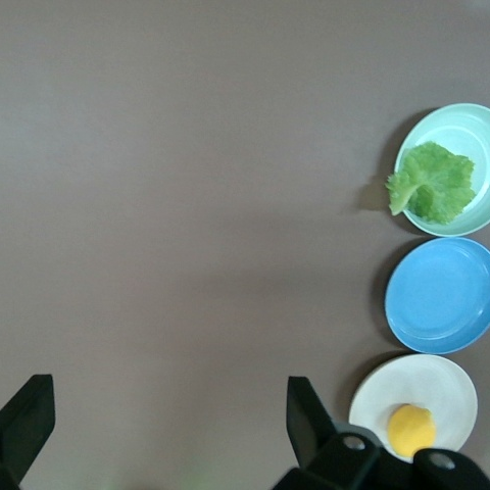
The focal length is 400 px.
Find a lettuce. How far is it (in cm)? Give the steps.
Pixel: (432, 183)
Opposite edges: (419, 216), (448, 150)
Size in the image = sqrt((448 - 419)**2 + (216 - 150)**2) = 72 px
Real size ~ 10.8 cm
Distance from the camera = focal length * real size / size in the image = 400 * 10.8 / 72 = 60.0 cm
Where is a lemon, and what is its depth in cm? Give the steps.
Pixel: (410, 429)
Opposite edges: (389, 442), (432, 416)
Size in the image = sqrt((432 - 389)**2 + (442 - 416)**2) = 50 px
Real size ~ 8.3 cm
Distance from the camera = focal length * real size / size in the image = 400 * 8.3 / 50 = 66.4 cm
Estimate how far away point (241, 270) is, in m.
0.626
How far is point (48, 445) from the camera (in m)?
0.661
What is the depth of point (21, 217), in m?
0.587
